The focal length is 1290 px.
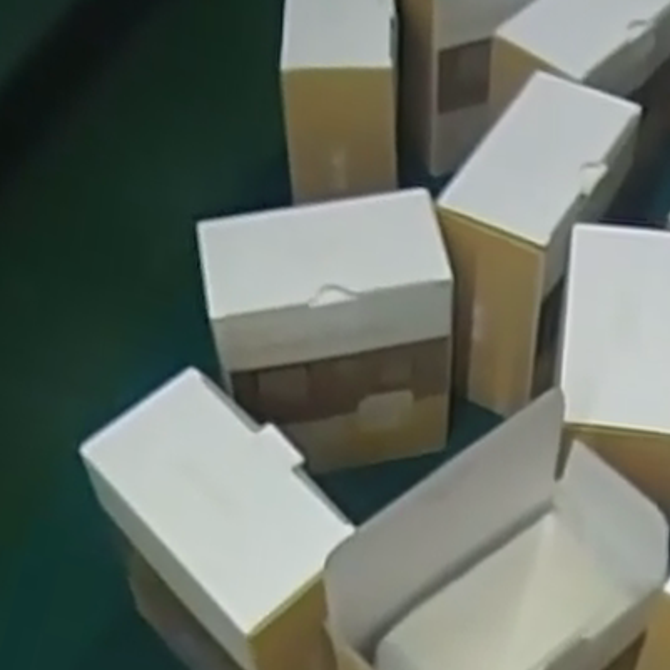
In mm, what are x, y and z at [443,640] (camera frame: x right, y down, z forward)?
(45, 125, 541)

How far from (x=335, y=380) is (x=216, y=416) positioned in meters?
0.104

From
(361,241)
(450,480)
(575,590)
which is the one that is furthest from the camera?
(361,241)

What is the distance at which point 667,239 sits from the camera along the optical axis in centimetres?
64.1

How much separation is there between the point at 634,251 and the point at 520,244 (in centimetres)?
5.8

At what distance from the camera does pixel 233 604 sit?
0.537 m

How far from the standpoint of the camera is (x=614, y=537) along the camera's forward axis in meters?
0.544

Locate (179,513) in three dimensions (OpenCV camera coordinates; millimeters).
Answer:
(-65, 75, 561)

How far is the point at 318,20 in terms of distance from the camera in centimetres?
75.5

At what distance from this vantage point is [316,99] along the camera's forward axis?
745 millimetres

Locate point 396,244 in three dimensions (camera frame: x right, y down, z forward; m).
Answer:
(0.031, -0.045, 0.638)

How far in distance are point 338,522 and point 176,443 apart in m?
0.080

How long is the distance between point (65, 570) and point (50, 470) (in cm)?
9.5

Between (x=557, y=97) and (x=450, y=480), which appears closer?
(x=450, y=480)

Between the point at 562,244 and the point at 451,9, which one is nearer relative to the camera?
the point at 562,244

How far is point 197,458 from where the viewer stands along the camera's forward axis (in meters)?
0.572

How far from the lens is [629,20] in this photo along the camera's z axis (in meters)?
0.737

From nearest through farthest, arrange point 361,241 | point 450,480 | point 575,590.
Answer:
point 450,480 < point 575,590 < point 361,241

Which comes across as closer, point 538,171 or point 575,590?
point 575,590

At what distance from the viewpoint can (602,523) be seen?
54.6 cm

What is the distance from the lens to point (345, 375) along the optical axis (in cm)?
67.6

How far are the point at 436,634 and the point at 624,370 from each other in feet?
0.619

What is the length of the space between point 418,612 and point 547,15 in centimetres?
35.5
